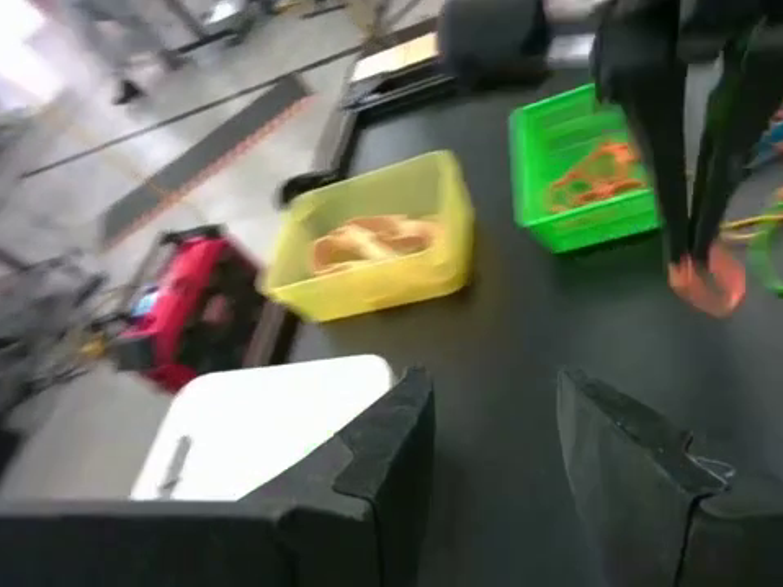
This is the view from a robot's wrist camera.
Check the length of the yellow basket at (417, 188). Report lengths in inches.
8.1 in
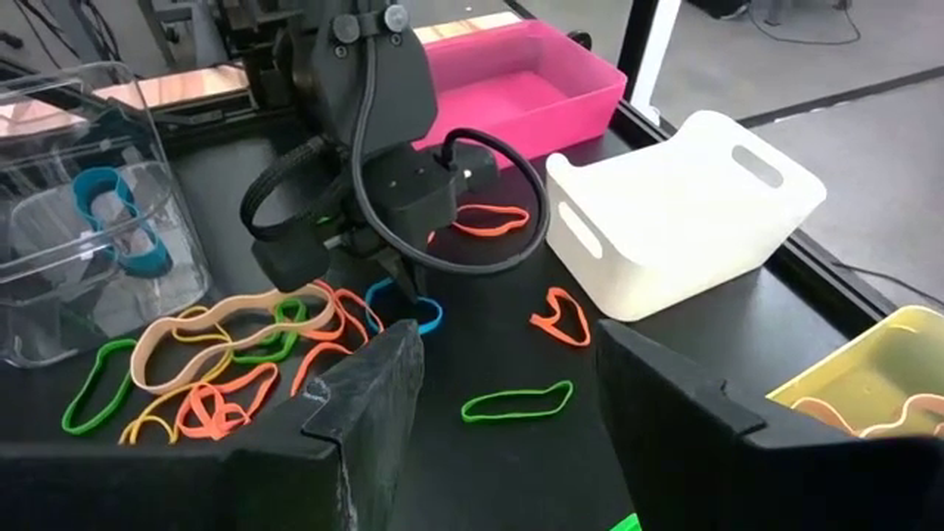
Check the length of the white basket at (670, 220). Report lengths in inches.
8.2 in
